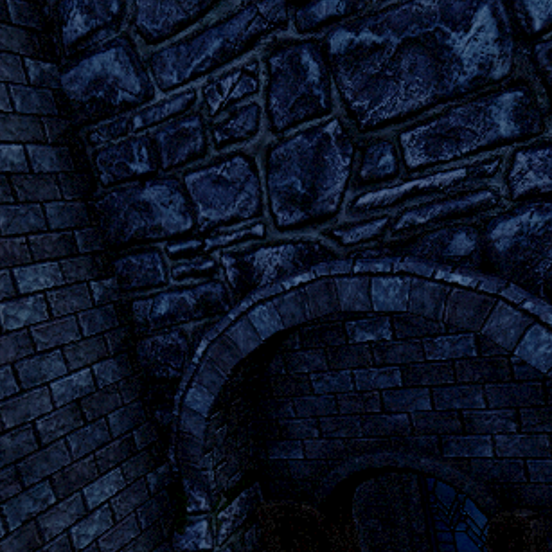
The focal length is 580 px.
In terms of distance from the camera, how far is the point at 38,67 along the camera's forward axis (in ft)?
13.7

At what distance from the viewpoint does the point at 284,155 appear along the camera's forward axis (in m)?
3.56

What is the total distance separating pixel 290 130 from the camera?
139 inches

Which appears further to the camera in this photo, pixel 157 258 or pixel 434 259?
pixel 157 258

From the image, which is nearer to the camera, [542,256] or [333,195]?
[542,256]

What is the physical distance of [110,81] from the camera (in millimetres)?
4097

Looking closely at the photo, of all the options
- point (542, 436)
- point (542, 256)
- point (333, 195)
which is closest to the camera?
point (542, 256)

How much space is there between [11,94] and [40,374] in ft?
5.89

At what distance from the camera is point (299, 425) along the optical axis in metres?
4.62

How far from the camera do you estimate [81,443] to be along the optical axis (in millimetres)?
3818

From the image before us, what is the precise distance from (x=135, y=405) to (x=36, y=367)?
2.90 ft

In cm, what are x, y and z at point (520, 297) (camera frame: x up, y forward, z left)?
(-13, 295, -127)

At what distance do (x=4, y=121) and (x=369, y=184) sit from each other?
7.62 ft

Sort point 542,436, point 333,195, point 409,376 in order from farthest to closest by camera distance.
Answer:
point 409,376, point 542,436, point 333,195

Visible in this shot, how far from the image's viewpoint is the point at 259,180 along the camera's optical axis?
367 cm

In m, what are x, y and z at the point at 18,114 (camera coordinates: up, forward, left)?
(1.00, 3.94, 1.64)

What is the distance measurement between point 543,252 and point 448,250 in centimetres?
48

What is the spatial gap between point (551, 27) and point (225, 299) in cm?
237

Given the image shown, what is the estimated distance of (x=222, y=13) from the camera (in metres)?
3.62

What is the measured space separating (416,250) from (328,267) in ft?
1.71

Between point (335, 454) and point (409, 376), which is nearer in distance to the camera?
point (409, 376)

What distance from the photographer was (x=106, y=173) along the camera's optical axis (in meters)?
4.25

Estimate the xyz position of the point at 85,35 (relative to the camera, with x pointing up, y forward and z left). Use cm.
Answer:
(156, 413, 125)
